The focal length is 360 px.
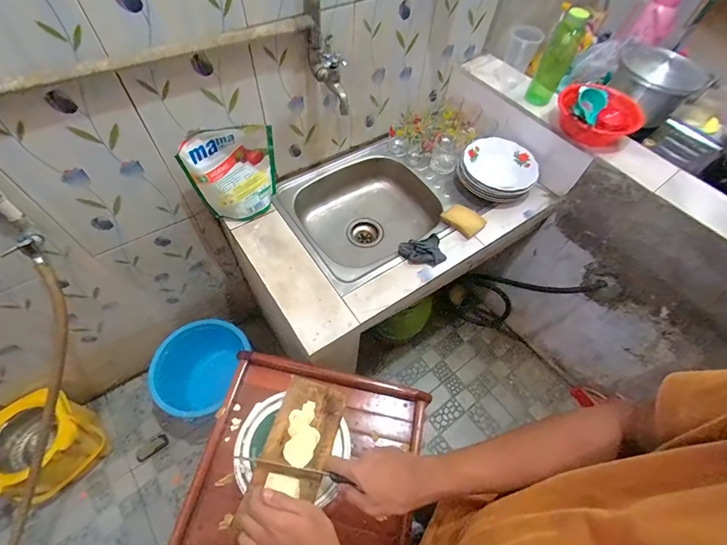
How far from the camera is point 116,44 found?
58.2 centimetres

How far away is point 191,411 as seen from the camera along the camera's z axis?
1053 mm

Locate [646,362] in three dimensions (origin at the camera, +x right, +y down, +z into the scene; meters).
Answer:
(0.878, 0.280, 1.107)

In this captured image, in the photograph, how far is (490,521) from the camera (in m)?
0.360

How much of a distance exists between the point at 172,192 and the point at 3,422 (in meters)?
0.857

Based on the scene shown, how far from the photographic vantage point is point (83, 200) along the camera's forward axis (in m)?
0.747

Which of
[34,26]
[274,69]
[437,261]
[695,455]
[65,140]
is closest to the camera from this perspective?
[695,455]

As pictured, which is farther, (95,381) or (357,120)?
(95,381)

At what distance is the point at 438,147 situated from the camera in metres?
1.050

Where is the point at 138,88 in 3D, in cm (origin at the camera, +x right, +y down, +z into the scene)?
(-41.0, -33.4, 65.0)

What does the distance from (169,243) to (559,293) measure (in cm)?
119.7

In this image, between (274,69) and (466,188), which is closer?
(274,69)

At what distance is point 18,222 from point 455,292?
1.370m

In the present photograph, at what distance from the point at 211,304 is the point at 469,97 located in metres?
1.061

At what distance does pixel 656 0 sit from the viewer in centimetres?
171.6

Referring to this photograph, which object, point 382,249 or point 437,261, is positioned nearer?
point 437,261

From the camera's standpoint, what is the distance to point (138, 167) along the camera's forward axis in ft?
2.482

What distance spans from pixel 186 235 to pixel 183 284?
0.206m

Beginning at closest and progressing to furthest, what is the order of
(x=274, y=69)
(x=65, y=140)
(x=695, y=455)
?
(x=695, y=455) → (x=65, y=140) → (x=274, y=69)

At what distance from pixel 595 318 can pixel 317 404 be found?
99.9 centimetres

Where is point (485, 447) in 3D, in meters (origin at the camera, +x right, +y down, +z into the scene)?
(0.145, 0.208, 0.425)

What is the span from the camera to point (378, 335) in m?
1.439

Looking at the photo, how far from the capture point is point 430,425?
1.326m
